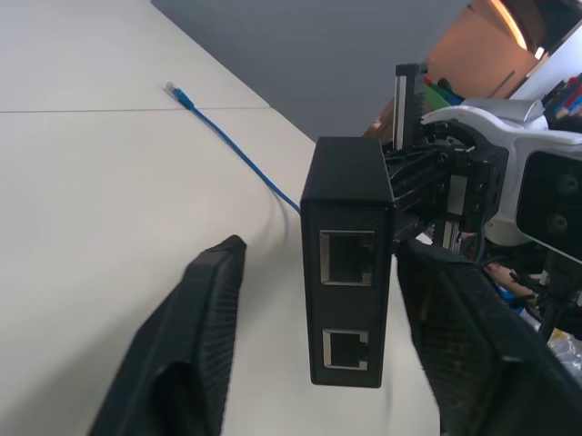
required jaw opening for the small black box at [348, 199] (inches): 0.9
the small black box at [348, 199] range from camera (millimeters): 88
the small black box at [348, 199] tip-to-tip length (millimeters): 83
